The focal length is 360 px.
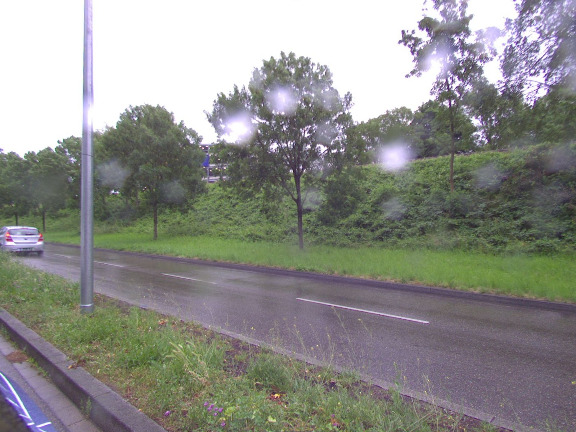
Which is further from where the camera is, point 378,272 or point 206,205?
point 206,205

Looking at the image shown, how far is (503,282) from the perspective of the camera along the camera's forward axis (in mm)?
8539

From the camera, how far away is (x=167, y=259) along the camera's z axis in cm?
1770

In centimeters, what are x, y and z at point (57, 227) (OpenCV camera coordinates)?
(-3467, 171, 5510)

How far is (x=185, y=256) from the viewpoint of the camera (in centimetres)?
1740

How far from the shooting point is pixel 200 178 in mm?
30132

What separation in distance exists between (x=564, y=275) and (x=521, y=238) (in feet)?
18.0

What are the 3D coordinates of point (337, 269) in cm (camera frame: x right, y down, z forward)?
(165, 173, 1179)

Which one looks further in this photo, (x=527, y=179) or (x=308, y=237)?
(x=308, y=237)

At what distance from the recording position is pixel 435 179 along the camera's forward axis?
72.7ft

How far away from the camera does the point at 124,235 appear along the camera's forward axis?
115 ft

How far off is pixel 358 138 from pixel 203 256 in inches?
341

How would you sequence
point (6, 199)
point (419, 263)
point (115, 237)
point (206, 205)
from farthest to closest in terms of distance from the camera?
point (6, 199) → point (206, 205) → point (115, 237) → point (419, 263)

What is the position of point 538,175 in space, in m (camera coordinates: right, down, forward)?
(12.70, -2.01, 17.82)

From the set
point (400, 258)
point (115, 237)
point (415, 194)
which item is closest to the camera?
point (400, 258)

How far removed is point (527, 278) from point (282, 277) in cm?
706

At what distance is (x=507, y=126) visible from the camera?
15.8 meters

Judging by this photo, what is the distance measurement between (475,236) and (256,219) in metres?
16.9

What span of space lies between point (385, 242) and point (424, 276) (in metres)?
8.96

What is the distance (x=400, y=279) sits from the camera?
9877 millimetres

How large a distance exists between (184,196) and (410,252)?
15.8 metres

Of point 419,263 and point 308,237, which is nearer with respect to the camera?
point 419,263

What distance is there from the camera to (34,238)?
17.7 metres
